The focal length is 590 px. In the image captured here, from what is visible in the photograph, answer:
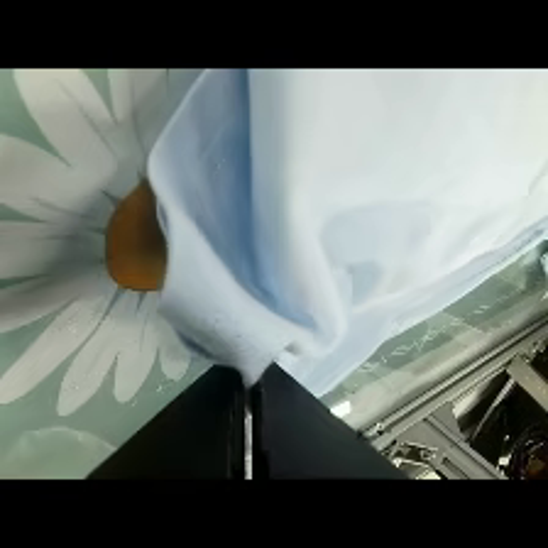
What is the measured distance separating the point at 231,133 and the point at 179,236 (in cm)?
3.0

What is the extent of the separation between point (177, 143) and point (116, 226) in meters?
0.03

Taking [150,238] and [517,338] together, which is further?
[517,338]

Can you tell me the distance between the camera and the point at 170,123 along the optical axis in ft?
0.45

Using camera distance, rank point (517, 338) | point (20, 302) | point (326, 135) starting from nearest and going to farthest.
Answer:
point (20, 302) → point (326, 135) → point (517, 338)

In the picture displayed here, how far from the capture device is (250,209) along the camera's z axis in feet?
0.56

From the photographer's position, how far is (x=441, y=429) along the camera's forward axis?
41.3cm

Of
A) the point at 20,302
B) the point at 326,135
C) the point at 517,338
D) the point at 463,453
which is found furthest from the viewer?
the point at 517,338

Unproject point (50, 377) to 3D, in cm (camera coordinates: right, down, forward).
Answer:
(-5.5, 2.5, 15.8)

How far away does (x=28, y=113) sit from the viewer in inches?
4.49

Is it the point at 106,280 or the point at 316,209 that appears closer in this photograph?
the point at 106,280

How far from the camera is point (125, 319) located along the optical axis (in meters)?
0.17

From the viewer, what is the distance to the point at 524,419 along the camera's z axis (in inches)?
21.96

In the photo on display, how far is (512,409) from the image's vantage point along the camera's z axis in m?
0.57

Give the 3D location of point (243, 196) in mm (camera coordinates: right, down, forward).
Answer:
(-3, -25, 167)

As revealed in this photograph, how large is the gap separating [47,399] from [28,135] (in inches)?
3.05

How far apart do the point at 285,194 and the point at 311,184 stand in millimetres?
15

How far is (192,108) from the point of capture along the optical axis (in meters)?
0.14

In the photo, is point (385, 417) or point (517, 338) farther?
point (517, 338)

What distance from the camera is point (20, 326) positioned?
0.14 meters

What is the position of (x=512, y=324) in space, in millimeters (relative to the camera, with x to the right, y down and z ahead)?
(228, 36, 522)

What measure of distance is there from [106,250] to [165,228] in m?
0.02

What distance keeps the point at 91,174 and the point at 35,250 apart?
2.1 cm
